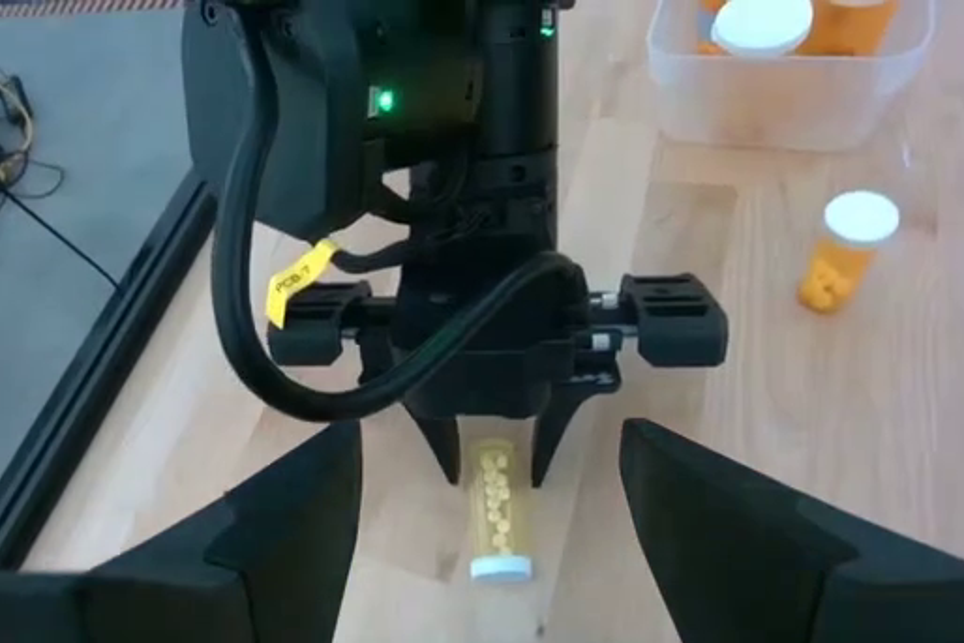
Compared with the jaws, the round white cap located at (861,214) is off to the right.
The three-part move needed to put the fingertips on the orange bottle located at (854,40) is 8.0 inches right, 3.8 inches up and 9.9 inches forward.
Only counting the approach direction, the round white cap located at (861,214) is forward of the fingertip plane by 6.1 inches.
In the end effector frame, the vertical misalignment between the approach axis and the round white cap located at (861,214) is 0.8 inches up.
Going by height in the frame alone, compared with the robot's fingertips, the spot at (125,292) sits higher.
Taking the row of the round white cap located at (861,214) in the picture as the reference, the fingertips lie below it.
